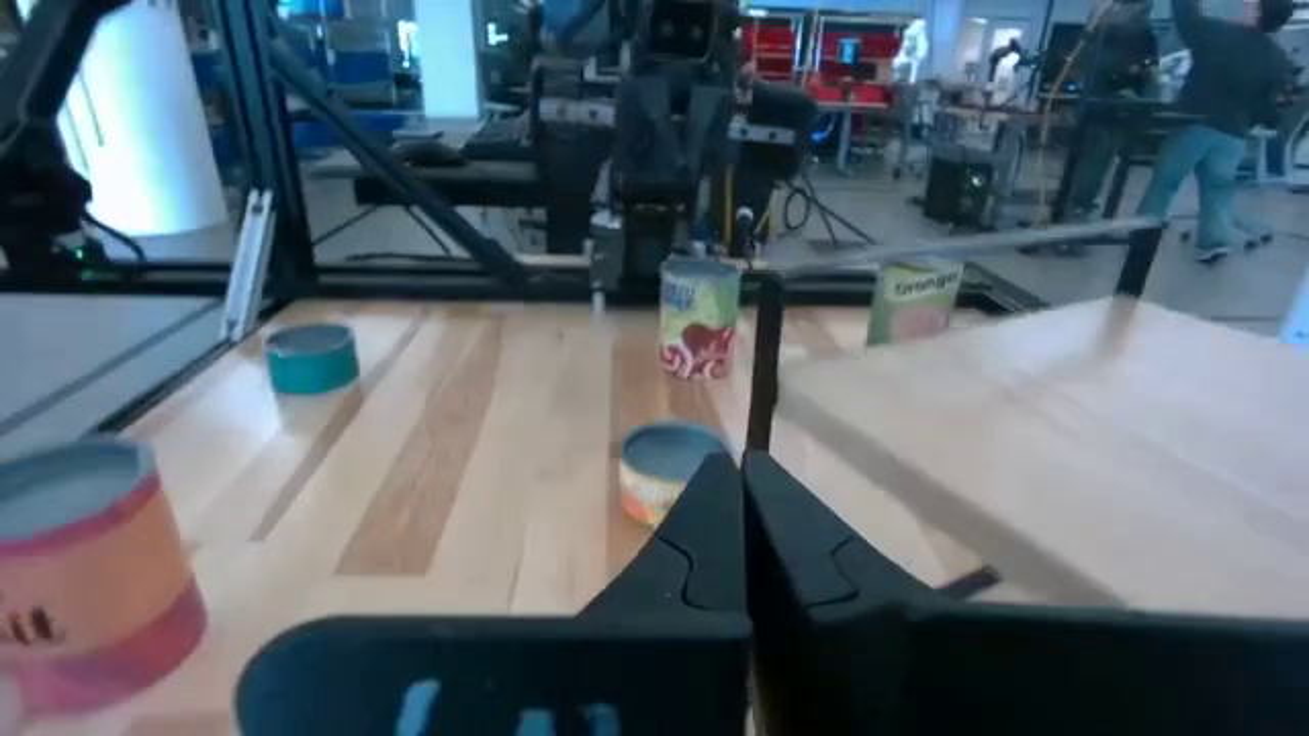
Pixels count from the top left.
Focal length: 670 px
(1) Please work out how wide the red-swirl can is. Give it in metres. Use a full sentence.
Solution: The red-swirl can is roughly 0.062 m across.
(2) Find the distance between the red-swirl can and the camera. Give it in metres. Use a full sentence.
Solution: The camera is separated from the red-swirl can by 0.521 m.
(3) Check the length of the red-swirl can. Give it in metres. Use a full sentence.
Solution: Tip to tip, the red-swirl can measures about 0.094 m.
